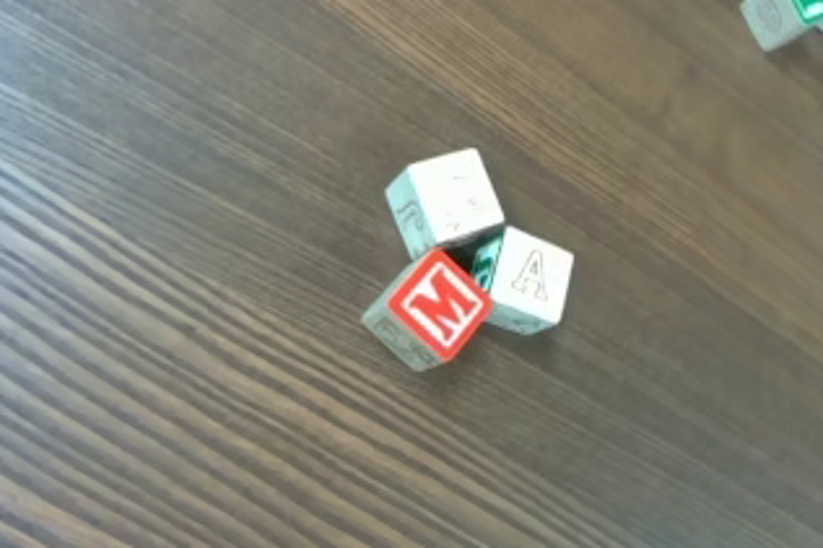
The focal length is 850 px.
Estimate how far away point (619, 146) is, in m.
0.38
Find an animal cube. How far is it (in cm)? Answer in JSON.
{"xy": [445, 206], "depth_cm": 30.1}
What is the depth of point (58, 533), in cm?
25.2
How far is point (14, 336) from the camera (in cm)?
25.6
